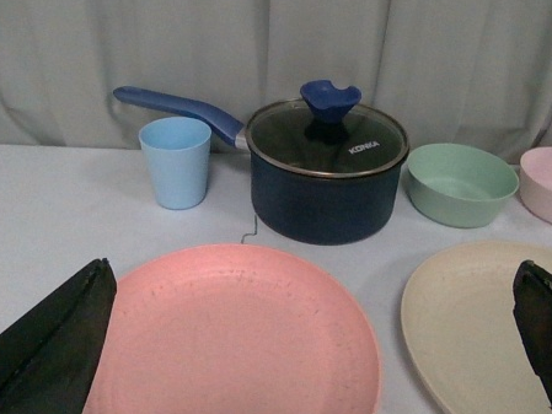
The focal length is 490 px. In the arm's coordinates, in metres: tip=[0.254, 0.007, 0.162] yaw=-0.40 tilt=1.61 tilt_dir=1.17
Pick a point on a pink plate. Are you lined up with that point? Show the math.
Pink plate: at (236, 344)
Spot straight below the gripper: below the image
Offset right in the image ≈ -0.019 m
Offset up in the image ≈ 0.201 m
Image right, in the arm's axes = (cos(yaw), sin(yaw)) = (cos(-0.40), sin(-0.40)) = (0.921, -0.389)
Image up, in the arm's axes = (-sin(yaw), cos(yaw)) = (0.389, 0.921)
Move = offset right × image right + offset up × image up = -0.019 × (0.921, -0.389) + 0.201 × (0.389, 0.921) = (0.061, 0.193) m
New position = tip + move = (0.254, 0.007) + (0.061, 0.193) = (0.315, 0.200) m
Length of the move = √(0.061² + 0.193²) = 0.202 m
Lined up (within 0.02 m)? 0.202 ≥ 0.02, so no
